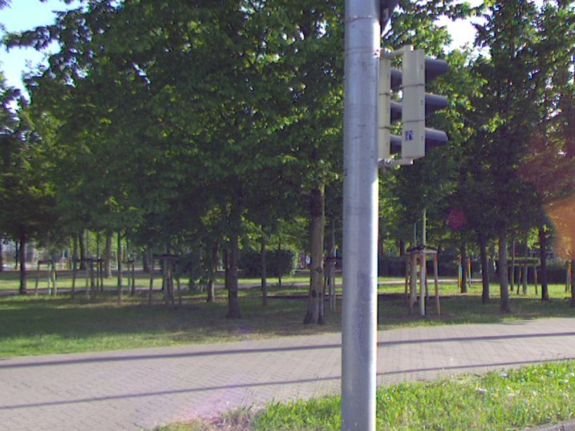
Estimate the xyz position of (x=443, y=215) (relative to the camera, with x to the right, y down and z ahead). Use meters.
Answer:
(5.97, 0.03, 28.95)

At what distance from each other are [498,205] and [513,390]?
9.80 metres

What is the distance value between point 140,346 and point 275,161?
3770 mm

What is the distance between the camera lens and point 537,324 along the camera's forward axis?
46.1 ft

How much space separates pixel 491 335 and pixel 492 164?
7.07 m

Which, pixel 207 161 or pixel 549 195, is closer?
pixel 207 161

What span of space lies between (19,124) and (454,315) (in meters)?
20.7

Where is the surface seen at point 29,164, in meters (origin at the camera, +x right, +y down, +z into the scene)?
(-8.48, -1.60, 26.32)

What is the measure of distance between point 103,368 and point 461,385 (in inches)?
161

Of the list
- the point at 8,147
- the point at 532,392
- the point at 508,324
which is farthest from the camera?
the point at 8,147

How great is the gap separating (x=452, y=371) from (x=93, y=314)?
33.4ft

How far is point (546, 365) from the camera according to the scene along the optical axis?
9229 mm

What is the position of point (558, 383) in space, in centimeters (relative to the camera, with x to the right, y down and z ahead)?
(301, 179, 822)

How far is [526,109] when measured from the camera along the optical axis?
59.8 ft

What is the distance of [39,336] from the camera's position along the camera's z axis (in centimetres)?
1192

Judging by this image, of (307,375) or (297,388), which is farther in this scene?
(307,375)

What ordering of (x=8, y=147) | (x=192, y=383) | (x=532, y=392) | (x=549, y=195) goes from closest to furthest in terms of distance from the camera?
(x=532, y=392)
(x=192, y=383)
(x=549, y=195)
(x=8, y=147)

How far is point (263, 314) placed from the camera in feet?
57.8

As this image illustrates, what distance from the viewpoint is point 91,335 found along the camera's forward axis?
12.2 metres

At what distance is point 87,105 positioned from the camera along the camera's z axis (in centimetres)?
1472

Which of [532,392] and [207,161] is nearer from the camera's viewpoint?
[532,392]

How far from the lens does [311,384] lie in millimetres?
8100

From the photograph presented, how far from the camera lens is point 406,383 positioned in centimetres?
788
